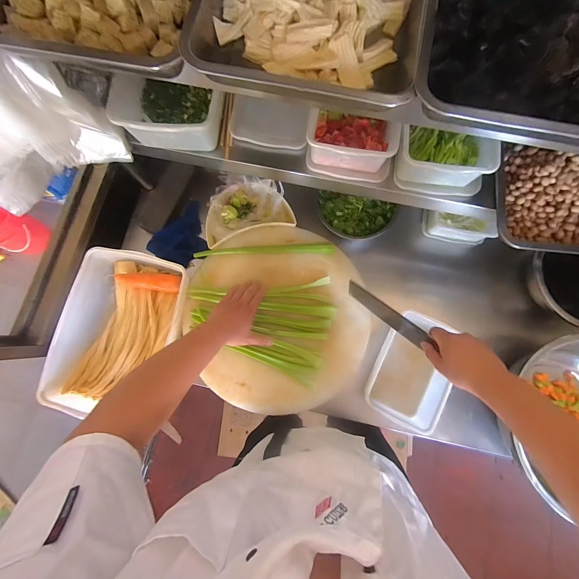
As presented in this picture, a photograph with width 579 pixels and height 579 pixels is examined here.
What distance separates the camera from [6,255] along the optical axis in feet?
5.364

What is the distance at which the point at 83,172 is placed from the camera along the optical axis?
2.261 feet

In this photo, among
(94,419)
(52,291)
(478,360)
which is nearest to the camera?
(94,419)

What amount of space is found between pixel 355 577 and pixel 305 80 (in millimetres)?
537

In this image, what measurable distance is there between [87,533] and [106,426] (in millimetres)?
121

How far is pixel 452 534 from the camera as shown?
1.325 metres

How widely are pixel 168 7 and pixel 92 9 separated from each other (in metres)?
0.093

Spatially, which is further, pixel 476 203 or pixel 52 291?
pixel 52 291

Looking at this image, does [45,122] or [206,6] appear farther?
[45,122]

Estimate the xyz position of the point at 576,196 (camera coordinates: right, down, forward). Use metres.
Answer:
(0.538, -0.174, 0.498)

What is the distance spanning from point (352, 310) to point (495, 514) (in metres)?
1.464

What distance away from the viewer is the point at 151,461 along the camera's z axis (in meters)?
1.392

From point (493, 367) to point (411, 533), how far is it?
0.256m

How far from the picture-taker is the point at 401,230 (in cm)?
82.1

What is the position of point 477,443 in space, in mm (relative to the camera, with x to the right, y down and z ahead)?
(502, 412, 710)

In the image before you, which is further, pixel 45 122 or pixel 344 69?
pixel 45 122

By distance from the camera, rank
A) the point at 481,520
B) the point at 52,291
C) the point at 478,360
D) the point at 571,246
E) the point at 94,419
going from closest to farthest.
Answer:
the point at 94,419, the point at 478,360, the point at 571,246, the point at 52,291, the point at 481,520

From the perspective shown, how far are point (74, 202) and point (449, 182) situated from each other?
2.906 ft

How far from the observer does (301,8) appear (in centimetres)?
32.4

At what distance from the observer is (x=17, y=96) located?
0.392 metres

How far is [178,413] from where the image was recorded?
4.725 ft

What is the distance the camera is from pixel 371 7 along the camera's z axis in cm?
33.5

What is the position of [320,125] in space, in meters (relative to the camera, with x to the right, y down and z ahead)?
(0.065, -0.344, 0.556)
